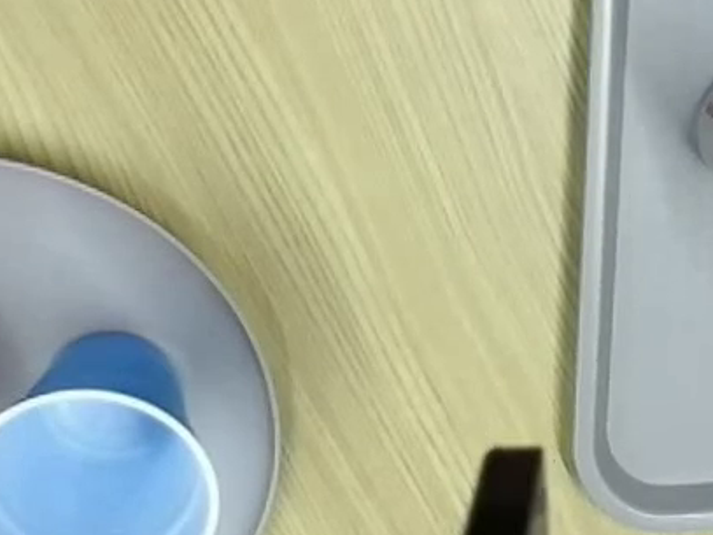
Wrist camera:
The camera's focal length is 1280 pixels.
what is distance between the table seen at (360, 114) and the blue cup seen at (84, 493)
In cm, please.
Approximately 20.3 cm.
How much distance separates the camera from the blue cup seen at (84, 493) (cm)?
About 58.8 cm.
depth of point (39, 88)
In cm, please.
Its depth is about 58.0 cm.
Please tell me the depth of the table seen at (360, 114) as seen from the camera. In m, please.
0.589 m or so.
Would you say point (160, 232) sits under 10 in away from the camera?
No
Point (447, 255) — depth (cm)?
Approximately 61.1 cm.
